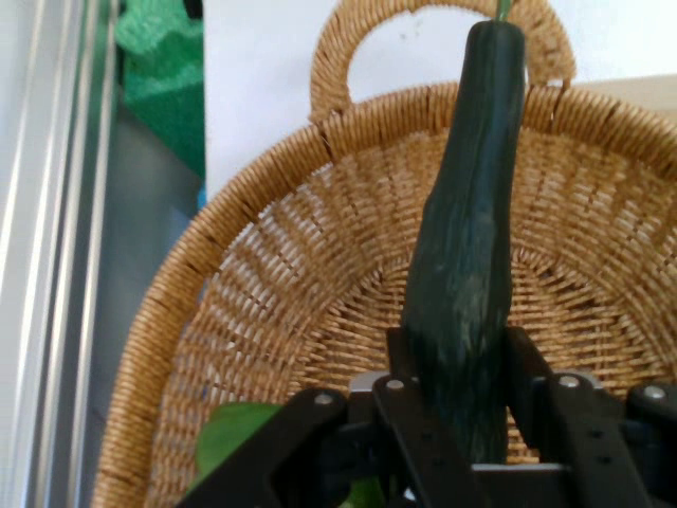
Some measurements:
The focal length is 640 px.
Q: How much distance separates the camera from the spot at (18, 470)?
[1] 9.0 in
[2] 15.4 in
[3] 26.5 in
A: 2
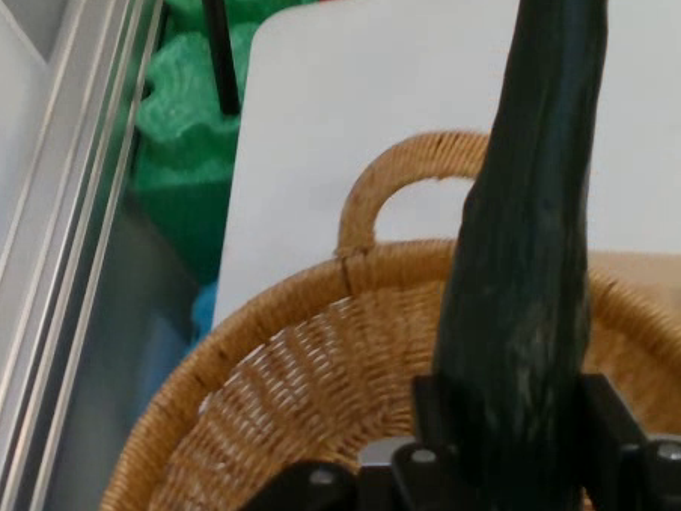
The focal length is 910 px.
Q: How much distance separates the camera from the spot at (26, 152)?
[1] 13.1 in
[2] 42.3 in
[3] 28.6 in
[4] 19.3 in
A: 3
